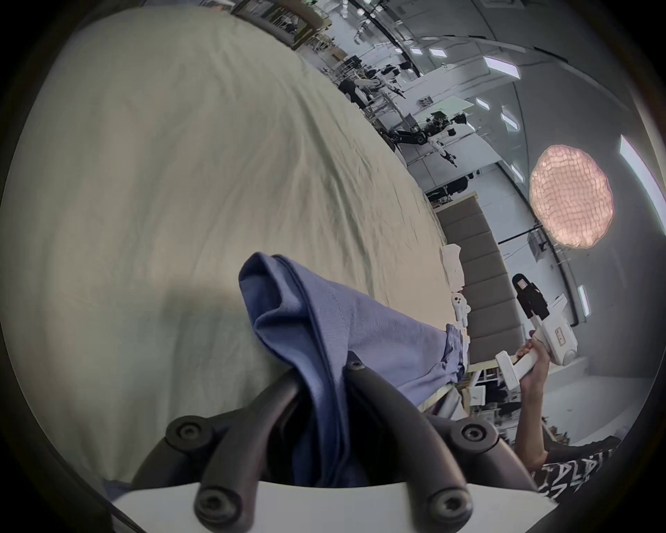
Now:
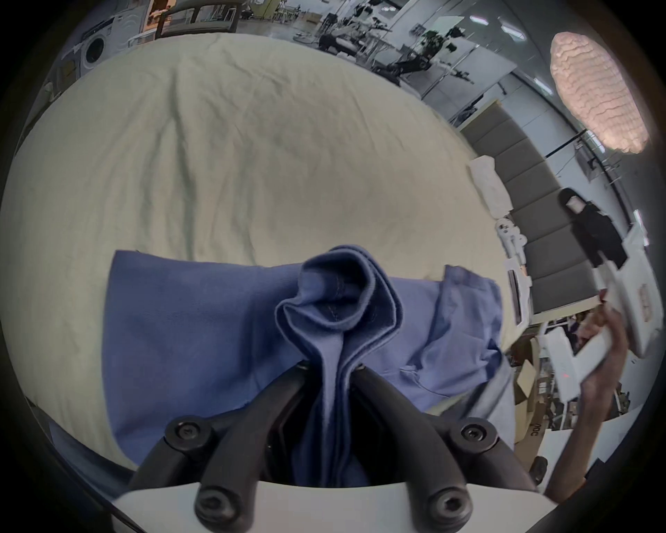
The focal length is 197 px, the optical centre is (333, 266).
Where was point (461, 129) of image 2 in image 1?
[436, 213]
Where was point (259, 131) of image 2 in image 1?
[370, 224]
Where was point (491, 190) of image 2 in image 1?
[453, 271]
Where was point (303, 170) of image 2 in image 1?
[389, 261]
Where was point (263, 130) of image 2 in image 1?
[371, 223]
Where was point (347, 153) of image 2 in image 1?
[399, 249]
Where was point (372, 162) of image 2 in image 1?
[407, 256]
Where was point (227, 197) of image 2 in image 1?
[370, 274]
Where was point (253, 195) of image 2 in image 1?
[378, 275]
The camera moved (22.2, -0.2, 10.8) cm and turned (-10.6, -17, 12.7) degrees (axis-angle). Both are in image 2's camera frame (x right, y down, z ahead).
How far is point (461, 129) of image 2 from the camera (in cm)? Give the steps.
Match in image 1: (436, 213)
Lens distortion: too large to triangulate
Depth ≈ 86.9 cm
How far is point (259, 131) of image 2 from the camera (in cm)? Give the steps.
Match in image 1: (370, 224)
Lens distortion: too large to triangulate
Depth ≈ 18.4 cm
